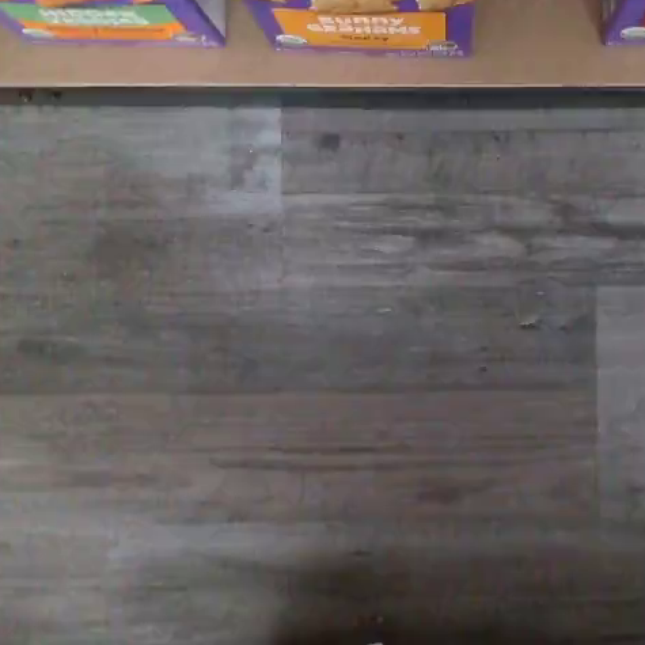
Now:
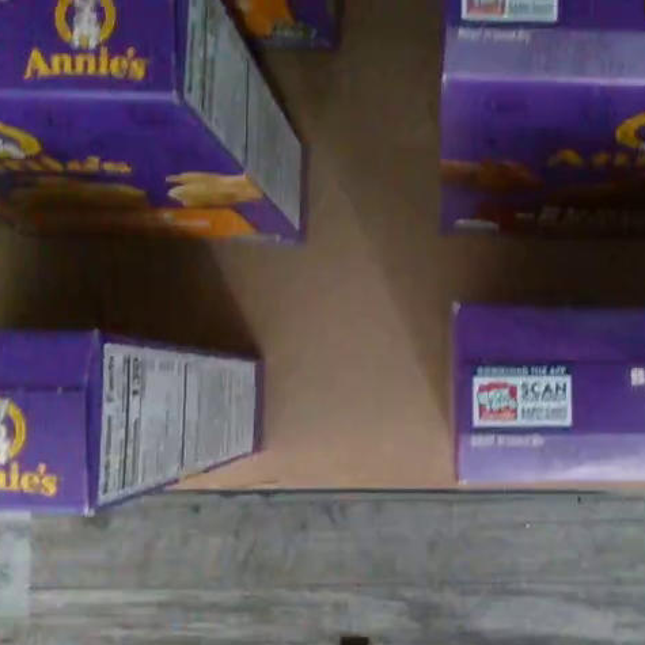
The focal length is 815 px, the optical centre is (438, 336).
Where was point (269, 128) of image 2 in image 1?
out of view
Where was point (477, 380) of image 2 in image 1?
out of view
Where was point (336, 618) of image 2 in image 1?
[503, 214]
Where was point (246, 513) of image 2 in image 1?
[436, 140]
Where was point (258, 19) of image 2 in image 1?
out of view
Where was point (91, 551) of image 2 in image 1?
[326, 167]
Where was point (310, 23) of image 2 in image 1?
out of view
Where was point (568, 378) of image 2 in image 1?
out of view
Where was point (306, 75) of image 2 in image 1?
out of view
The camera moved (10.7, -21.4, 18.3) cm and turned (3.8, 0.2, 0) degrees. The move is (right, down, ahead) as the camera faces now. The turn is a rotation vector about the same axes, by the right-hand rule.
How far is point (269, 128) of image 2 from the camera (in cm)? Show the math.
Match in image 1: out of view, so can't triangulate
Depth ≈ 32.2 cm
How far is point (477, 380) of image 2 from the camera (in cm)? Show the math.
Match in image 1: out of view, so can't triangulate
Depth ≈ 20.6 cm
